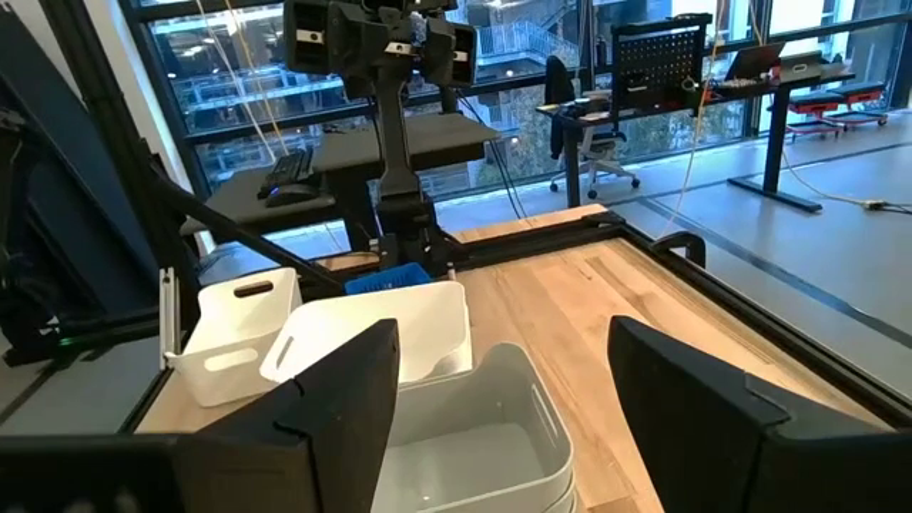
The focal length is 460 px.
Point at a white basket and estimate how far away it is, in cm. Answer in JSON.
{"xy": [479, 449], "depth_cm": 38.6}
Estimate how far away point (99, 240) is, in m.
2.543
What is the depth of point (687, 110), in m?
2.532
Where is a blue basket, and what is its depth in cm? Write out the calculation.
Position in the image: (403, 275)
Edges: (346, 284), (426, 272)
Apparent size = √((426 - 346)² + (284 - 272)²) = 81 px
Real size ≈ 11.9 cm
Distance from the camera = focal length · real size / apparent size = 460 · 11.9 / 81 = 67.6 cm
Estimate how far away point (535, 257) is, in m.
0.797
